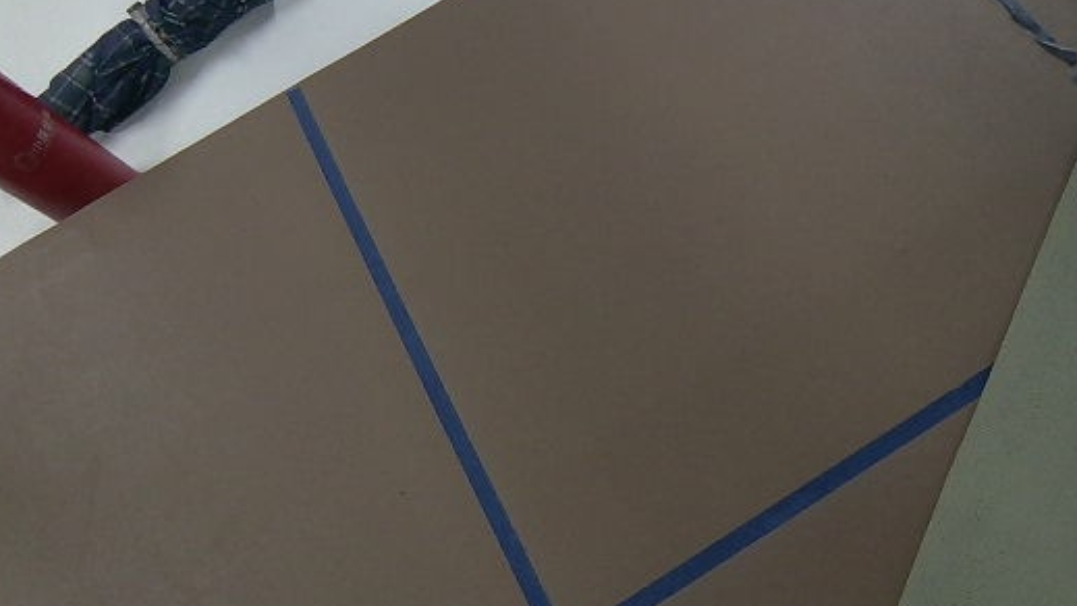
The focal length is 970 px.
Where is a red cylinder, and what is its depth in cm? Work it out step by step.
Pixel: (36, 160)
Endpoints: (7, 192), (59, 117)
Size in pixels = sqrt((59 - 7)**2 + (192 - 117)**2) = 91 px
Physical size ~ 6.1 cm
Distance from the camera = focal length * physical size / size in pixels = 970 * 6.1 / 91 = 65.0 cm
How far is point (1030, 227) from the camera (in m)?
0.515
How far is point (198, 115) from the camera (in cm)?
78.4
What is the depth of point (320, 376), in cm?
55.1
